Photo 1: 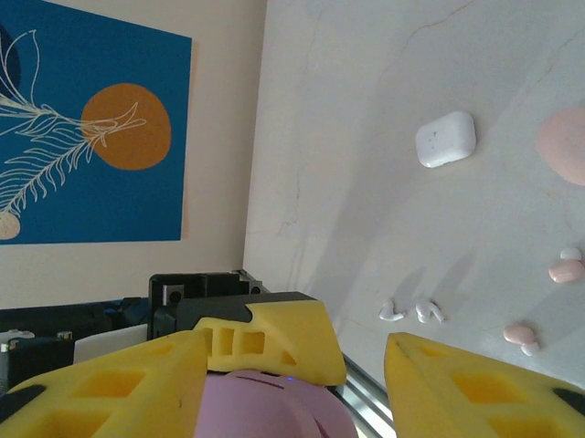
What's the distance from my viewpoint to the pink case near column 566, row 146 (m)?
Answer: 0.245 m.
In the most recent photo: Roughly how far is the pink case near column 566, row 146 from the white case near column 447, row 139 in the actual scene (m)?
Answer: About 0.100 m, straight-line.
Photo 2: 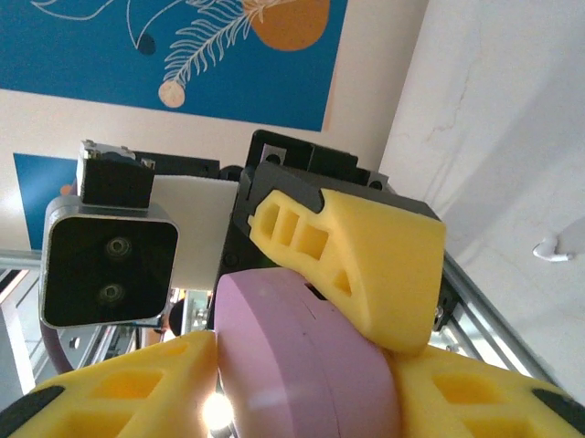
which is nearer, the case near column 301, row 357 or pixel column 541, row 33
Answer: It's the case near column 301, row 357.
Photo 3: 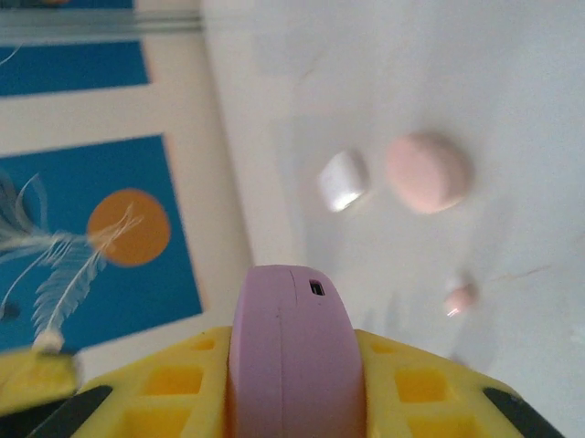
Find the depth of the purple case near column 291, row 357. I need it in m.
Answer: It's roughly 0.068 m from the lens.
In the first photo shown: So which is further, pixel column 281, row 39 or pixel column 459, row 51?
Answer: Pixel column 281, row 39, by depth.
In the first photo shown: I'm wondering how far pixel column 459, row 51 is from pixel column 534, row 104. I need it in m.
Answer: approx 0.096 m
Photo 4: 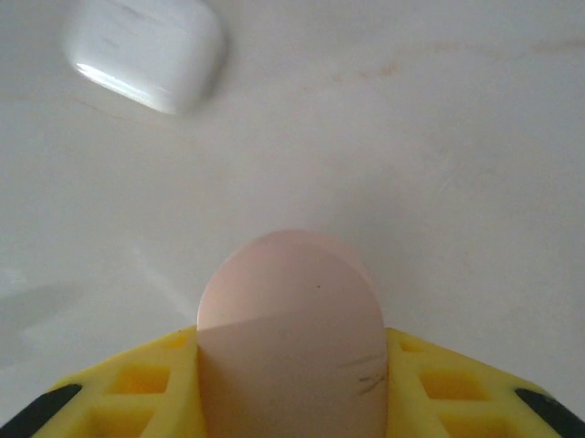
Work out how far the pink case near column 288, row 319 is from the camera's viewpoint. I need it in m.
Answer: The camera is 0.071 m from the pink case near column 288, row 319.
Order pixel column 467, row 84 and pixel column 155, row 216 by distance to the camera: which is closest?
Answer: Pixel column 467, row 84 is nearer the lens.
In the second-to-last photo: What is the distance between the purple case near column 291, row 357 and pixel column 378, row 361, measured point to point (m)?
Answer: The distance is about 0.019 m.
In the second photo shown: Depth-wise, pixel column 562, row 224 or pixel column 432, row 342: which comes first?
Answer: The closer one is pixel column 562, row 224.
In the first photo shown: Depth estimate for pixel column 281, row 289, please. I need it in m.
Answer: I'd estimate 0.647 m.
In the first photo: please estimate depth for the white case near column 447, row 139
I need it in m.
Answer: 0.332 m from the camera.
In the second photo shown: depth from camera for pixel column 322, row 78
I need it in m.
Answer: About 0.707 m.
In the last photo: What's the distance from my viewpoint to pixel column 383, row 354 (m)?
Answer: About 0.074 m from the camera.
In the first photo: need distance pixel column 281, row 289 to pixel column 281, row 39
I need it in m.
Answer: I'd say 0.460 m.
